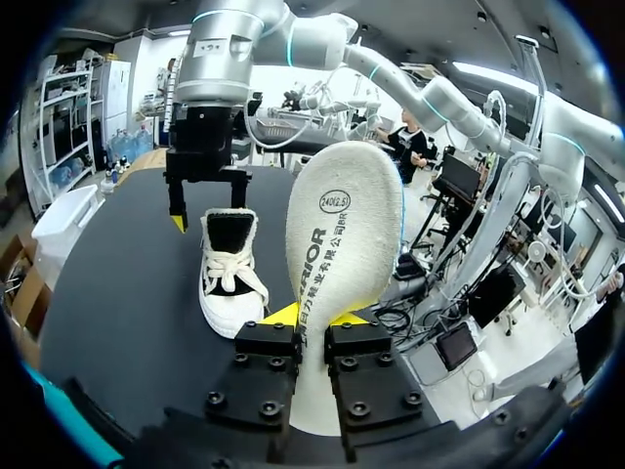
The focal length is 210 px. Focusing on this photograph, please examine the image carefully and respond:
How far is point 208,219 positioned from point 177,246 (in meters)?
0.171

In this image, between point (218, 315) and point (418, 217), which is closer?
point (218, 315)

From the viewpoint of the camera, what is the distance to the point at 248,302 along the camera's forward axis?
259 millimetres

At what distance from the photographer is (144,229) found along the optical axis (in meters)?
0.367

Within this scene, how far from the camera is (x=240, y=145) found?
56.14 inches

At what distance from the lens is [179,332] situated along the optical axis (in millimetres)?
228

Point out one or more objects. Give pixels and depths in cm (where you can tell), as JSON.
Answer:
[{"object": "shoe", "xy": [229, 269], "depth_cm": 26.7}, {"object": "insole", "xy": [344, 235]}]

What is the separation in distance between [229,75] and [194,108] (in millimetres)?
55

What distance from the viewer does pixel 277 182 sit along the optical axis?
0.688 metres

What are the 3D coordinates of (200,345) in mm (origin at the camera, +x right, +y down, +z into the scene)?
(-160, 163, 225)

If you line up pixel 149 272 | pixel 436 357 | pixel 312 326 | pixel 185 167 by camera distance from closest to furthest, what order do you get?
pixel 312 326
pixel 185 167
pixel 149 272
pixel 436 357

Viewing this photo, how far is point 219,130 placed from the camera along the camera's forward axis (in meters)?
0.205

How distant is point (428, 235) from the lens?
2171 mm

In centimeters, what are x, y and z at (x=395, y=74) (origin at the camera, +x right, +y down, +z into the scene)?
(23.3, -44.2, 43.2)

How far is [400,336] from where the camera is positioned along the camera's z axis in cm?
96.1

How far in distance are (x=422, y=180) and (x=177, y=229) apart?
15.684 ft

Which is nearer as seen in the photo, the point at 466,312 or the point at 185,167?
the point at 185,167

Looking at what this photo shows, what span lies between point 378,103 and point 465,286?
4.491 feet
